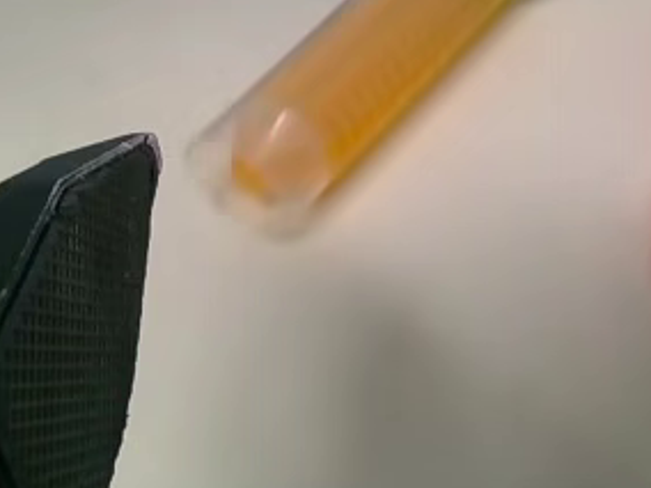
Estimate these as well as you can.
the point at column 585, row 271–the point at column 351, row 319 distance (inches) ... 1.9
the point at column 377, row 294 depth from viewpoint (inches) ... 7.2
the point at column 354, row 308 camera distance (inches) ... 7.2
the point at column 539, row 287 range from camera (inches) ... 7.2
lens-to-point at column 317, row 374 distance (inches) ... 6.8
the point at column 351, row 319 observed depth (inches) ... 7.1
